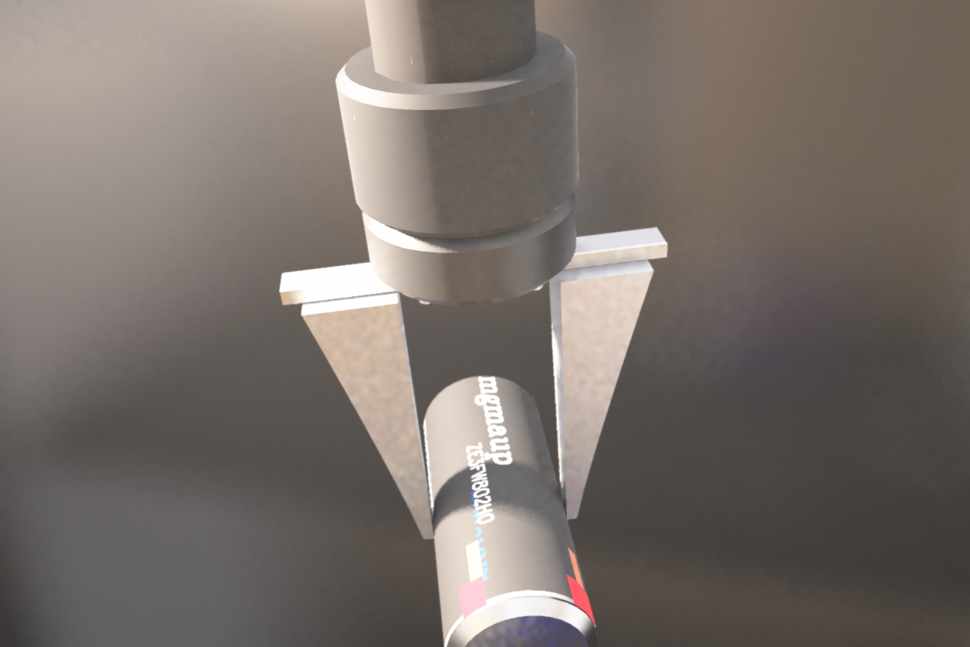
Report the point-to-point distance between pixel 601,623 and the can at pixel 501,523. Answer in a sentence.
The vector from pixel 601,623 to the can at pixel 501,523 has a length of 366 millimetres.
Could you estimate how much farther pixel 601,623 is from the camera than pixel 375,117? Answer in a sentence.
Pixel 601,623 is more remote from the camera than pixel 375,117 by 411 millimetres.
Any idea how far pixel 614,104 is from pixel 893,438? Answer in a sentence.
The distance separating pixel 614,104 and pixel 893,438 is roughly 260 millimetres.
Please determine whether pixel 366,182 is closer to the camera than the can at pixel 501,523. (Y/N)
Y
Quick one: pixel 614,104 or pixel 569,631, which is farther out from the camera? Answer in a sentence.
Of pixel 569,631 and pixel 614,104, the one farther from the camera is pixel 614,104.
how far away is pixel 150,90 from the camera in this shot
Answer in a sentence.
Pixel 150,90 is at a depth of 554 millimetres.
